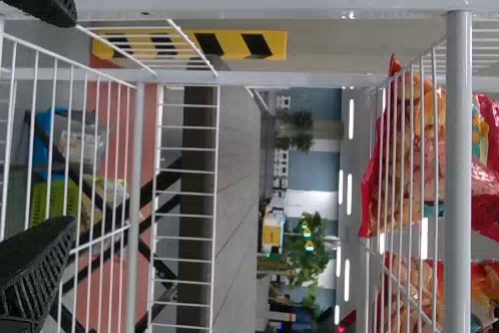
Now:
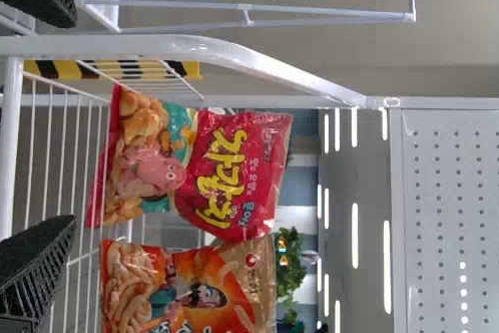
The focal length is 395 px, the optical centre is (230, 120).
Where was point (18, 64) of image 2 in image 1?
out of view
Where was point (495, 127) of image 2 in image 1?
out of view
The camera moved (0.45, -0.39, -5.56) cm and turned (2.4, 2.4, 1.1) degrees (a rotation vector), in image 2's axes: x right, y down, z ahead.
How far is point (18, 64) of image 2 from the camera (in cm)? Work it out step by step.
Match in image 1: out of view, so can't triangulate
Depth by eye ≈ 29.2 cm
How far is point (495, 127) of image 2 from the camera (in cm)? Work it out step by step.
Match in image 1: out of view, so can't triangulate
Depth by eye ≈ 48.6 cm
